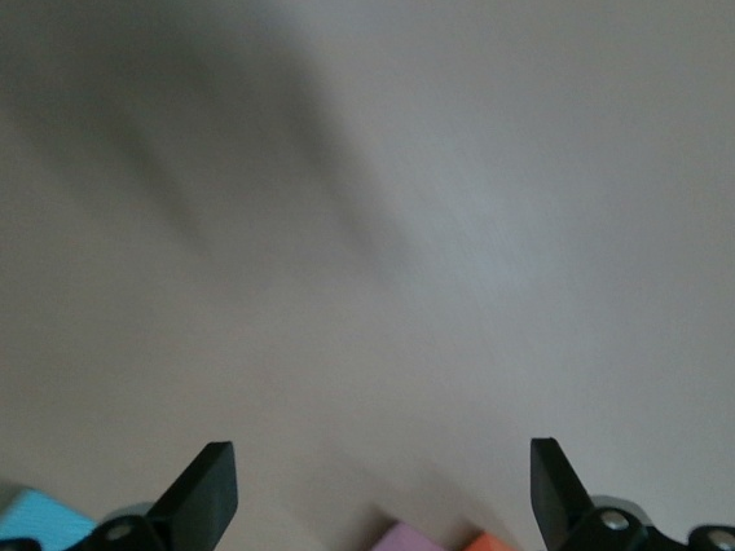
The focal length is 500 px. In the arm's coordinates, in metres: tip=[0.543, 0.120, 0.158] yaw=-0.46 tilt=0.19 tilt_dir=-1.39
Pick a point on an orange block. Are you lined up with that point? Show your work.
Orange block: at (487, 545)
Spot straight below the gripper: (368, 290)
Offset right in the picture ≈ 0.081 m
Offset up in the picture ≈ -0.204 m
Picture right, in the arm's axes = (cos(yaw), sin(yaw)) = (cos(-0.46), sin(-0.46)) = (0.896, -0.444)
Picture up, in the arm's axes = (-sin(yaw), cos(yaw)) = (0.444, 0.896)
Move = offset right × picture right + offset up × picture up = 0.081 × (0.896, -0.444) + (-0.204) × (0.444, 0.896) = (-0.018, -0.219) m
Target = tip + move = (0.543, 0.120) + (-0.018, -0.219) = (0.525, -0.099) m
Distance to move = √((-0.018)² + (-0.219)²) = 0.220 m
Lined up (within 0.02 m)? 0.220 ≥ 0.02, so no
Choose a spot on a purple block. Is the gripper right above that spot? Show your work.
Purple block: at (404, 549)
Spot straight below the gripper: (368, 290)
Offset right in the picture ≈ 0.019 m
Offset up in the picture ≈ -0.206 m
Picture right, in the arm's axes = (cos(yaw), sin(yaw)) = (cos(-0.46), sin(-0.46)) = (0.896, -0.444)
Picture up, in the arm's axes = (-sin(yaw), cos(yaw)) = (0.444, 0.896)
Move = offset right × picture right + offset up × picture up = 0.019 × (0.896, -0.444) + (-0.206) × (0.444, 0.896) = (-0.074, -0.193) m
Target = tip + move = (0.543, 0.120) + (-0.074, -0.193) = (0.469, -0.073) m
Distance to move = √((-0.074)² + (-0.193)²) = 0.207 m
Lined up (within 0.02 m)? 0.207 ≥ 0.02, so no
